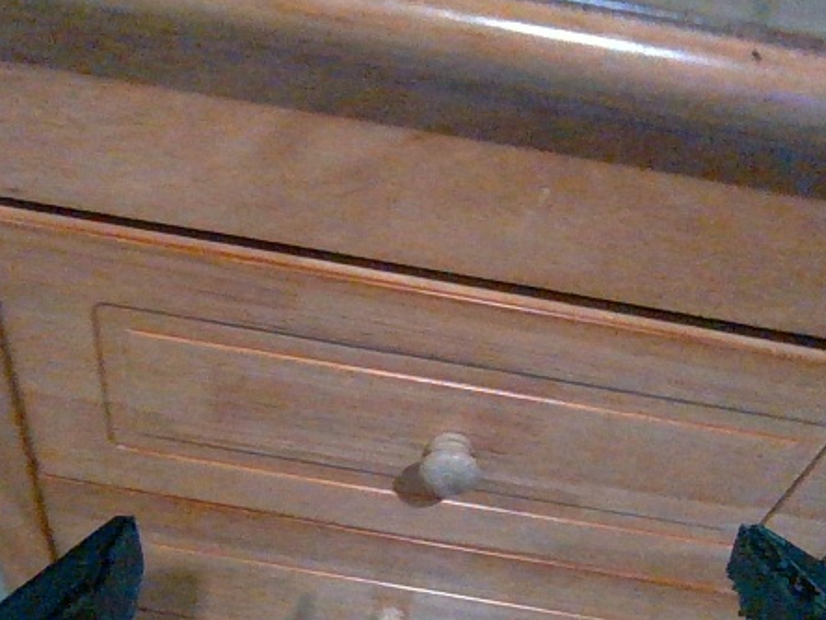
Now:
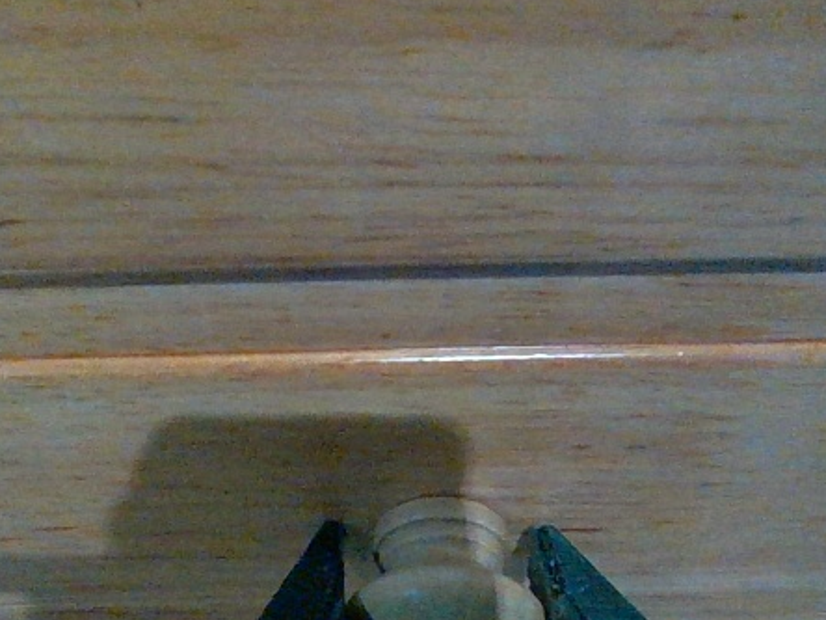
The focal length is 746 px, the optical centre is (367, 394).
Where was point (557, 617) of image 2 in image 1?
on the gripper
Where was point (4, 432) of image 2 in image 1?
[329, 385]
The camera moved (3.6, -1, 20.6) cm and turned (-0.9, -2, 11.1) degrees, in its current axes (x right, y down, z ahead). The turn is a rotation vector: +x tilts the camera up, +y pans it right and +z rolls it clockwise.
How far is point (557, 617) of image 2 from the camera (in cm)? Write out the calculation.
Match in image 1: it moves with the camera, so can't triangulate
Estimated depth ~ 8.5 cm
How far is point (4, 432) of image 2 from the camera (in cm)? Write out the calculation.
Match in image 1: (329, 385)
Lens distortion: small
Without the rotation = (329, 385) rotated by (0.9, 2, -11.1) degrees = (353, 378)
Shift in x = 353 - 4 = 349 px
Pixels from centre = 353 - 367 = -14 px
Depth = (focal length * move right - pixels from centre * move ahead) / shift = (746 * 3.6 - (-14) * 20.6) / 349 = (2685.6 - (-288.4)) / 349 = 2974 / 349 = 8.5 cm
